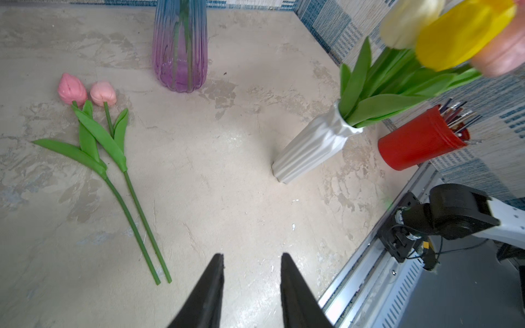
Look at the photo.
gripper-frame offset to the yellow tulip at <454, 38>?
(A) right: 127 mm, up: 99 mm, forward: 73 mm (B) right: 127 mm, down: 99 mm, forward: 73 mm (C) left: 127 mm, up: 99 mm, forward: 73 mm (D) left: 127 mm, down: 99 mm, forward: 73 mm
(A) right: 127 mm, up: 99 mm, forward: 73 mm
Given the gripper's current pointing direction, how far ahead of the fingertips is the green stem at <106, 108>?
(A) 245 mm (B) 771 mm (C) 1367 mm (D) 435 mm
(A) 245 mm
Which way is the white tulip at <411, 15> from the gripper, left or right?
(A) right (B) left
(A) right
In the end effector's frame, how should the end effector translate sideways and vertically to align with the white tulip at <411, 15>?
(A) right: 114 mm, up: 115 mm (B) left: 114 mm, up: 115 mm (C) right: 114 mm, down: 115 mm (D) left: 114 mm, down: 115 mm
(A) right: 114 mm, up: 115 mm
